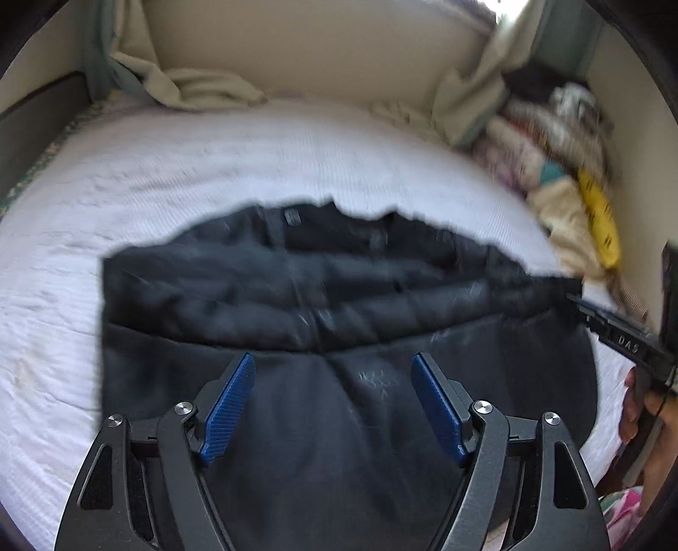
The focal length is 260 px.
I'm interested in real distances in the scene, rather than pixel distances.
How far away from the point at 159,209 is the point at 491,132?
2.905 ft

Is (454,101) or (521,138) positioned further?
(454,101)

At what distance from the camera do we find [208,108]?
0.488 metres

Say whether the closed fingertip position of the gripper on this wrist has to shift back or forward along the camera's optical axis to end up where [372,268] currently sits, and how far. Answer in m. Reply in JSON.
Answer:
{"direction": "forward", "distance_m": 0.089}

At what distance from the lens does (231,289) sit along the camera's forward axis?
0.178 meters

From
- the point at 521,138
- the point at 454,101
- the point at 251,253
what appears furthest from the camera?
the point at 454,101

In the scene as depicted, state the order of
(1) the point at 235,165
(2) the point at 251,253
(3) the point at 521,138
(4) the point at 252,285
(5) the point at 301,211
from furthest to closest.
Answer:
(3) the point at 521,138 → (1) the point at 235,165 → (5) the point at 301,211 → (2) the point at 251,253 → (4) the point at 252,285

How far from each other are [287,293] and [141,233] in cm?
22.6

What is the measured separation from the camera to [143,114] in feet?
1.472

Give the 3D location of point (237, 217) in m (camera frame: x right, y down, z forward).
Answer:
(-0.093, -0.070, 0.242)

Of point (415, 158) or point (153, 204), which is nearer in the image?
point (153, 204)

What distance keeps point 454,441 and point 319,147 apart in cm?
51.3

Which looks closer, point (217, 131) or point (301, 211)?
point (301, 211)

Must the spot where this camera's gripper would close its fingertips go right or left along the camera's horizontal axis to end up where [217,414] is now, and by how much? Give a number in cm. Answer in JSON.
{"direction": "left", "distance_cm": 3.5}

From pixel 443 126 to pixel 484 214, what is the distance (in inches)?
18.68

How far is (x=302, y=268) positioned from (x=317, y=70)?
79.3 cm

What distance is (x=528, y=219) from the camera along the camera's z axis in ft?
1.691

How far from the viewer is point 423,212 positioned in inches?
15.57

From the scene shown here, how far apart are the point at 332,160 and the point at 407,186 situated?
0.145 metres

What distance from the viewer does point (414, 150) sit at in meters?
0.566

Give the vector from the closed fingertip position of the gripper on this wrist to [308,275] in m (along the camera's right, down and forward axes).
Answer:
(-0.017, -0.044, 0.070)

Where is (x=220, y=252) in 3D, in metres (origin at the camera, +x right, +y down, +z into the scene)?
(-0.090, -0.029, 0.198)

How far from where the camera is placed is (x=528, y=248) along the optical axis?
0.420m

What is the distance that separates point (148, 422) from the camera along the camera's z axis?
6.2 centimetres

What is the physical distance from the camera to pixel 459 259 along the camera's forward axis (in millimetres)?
294

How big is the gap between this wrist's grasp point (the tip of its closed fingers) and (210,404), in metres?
0.070

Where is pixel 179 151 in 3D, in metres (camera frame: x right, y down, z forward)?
(-0.279, -0.252, 0.373)
